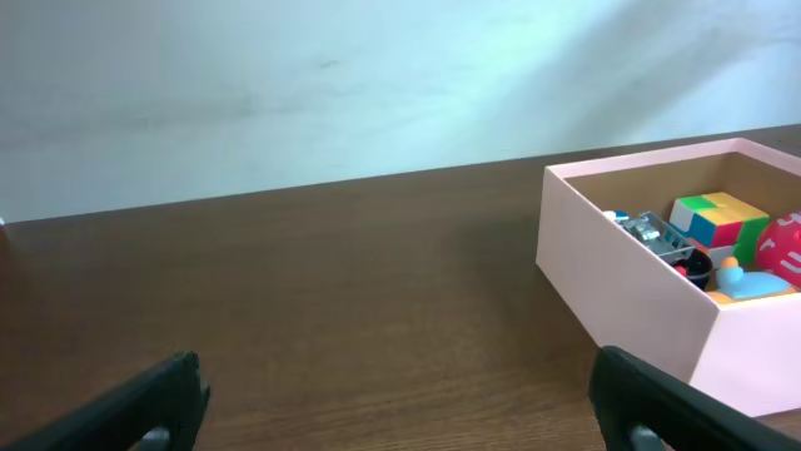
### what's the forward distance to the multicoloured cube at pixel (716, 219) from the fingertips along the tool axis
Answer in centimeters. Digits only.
25

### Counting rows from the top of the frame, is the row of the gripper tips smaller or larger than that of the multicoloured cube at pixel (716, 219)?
larger

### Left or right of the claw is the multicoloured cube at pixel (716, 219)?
right

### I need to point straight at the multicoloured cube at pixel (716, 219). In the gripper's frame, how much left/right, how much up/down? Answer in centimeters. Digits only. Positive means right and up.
(27, -8)

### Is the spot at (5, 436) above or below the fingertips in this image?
below

